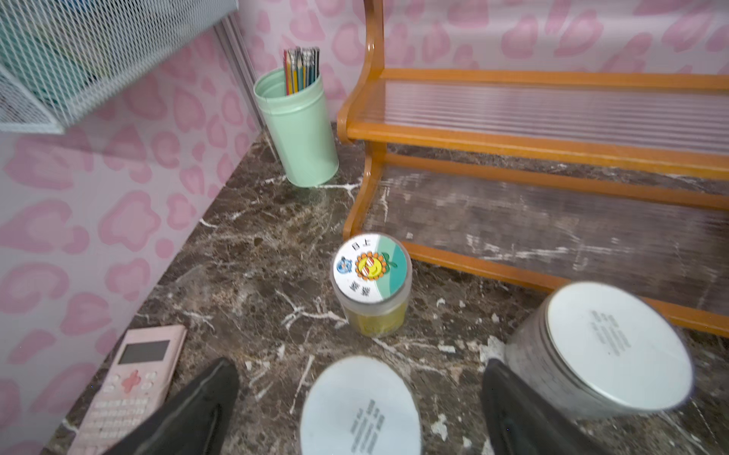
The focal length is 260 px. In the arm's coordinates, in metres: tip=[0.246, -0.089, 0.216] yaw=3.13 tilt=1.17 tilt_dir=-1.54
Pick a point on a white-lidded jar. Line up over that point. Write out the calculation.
White-lidded jar: pixel (360, 410)
Going straight down, the gripper lands at: (371, 407)
Error right in the picture: about -0.007 m
Error up in the picture: about -0.001 m
Picture right, in the arm's axes = (cos(yaw), sin(yaw)) = (cos(3.13), sin(3.13)) = (-1.000, 0.012)
Picture up, in the arm's axes = (-sin(yaw), cos(yaw)) = (-0.012, -1.000)
Move = error right * picture right + error up * picture up = -0.007 * (-1.000, 0.012) + (-0.001) * (-0.012, -1.000) = (0.007, 0.001) m
Goal = tip + move = (0.246, -0.089) + (0.007, 0.001) = (0.253, -0.088) m
Distance to move = sqrt(0.007^2 + 0.001^2) = 0.007 m
Lined up already (within 0.02 m)? 0.007 < 0.02, so yes
